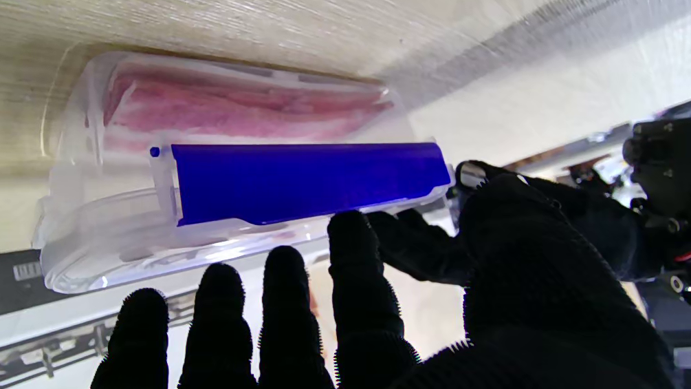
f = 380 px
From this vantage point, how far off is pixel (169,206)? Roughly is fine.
Maybe 0.11 meters.

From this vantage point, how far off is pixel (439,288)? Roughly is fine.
Maybe 0.94 meters.

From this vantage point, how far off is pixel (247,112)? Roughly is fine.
Maybe 0.16 meters.

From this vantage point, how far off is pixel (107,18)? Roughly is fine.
Maybe 0.11 meters.

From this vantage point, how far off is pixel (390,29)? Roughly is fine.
Maybe 0.18 meters.

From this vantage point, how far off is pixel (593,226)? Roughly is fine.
Maybe 0.22 meters.

